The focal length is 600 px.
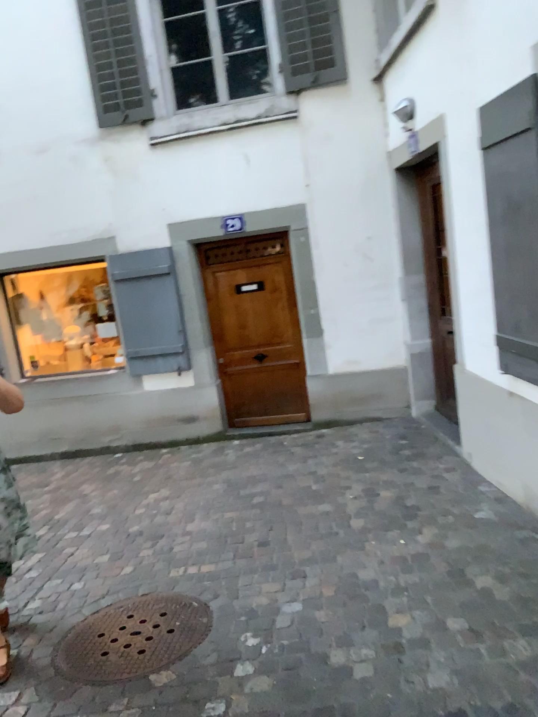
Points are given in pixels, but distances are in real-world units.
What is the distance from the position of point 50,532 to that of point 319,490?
195cm

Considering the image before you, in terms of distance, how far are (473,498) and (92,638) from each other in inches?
89.2

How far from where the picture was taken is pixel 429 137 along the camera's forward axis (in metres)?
4.20

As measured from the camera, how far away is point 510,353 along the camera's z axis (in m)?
3.20

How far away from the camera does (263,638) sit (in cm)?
256

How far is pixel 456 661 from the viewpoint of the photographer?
7.19 ft

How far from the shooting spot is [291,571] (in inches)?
122

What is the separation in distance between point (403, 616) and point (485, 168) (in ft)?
7.59

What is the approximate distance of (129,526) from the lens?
4.12 metres

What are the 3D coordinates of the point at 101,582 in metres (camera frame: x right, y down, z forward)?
(-0.93, 1.30, 3.35)

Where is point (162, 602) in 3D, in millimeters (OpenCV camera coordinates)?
(-531, 1270, 3027)

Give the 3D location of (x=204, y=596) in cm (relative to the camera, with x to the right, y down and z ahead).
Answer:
(-32, 123, 301)

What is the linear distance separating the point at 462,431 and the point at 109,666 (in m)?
2.85

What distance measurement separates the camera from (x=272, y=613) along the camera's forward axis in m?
2.74

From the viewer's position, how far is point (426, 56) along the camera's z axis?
408 centimetres

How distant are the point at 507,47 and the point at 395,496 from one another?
2609mm

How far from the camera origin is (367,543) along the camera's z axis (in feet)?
10.7

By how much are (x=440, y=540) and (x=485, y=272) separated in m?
1.55
